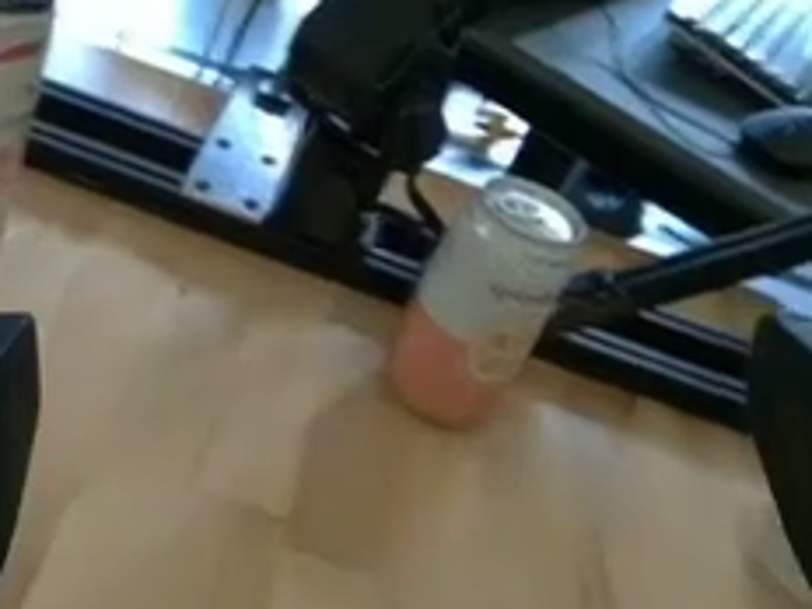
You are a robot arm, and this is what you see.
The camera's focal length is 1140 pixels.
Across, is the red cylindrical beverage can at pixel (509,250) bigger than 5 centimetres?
yes
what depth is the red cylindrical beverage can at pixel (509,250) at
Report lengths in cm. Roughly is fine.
The camera is separated from the red cylindrical beverage can at pixel (509,250) by 54 centimetres.
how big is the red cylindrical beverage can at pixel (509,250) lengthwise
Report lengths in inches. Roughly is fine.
End to end, the red cylindrical beverage can at pixel (509,250) spans about 5 inches.
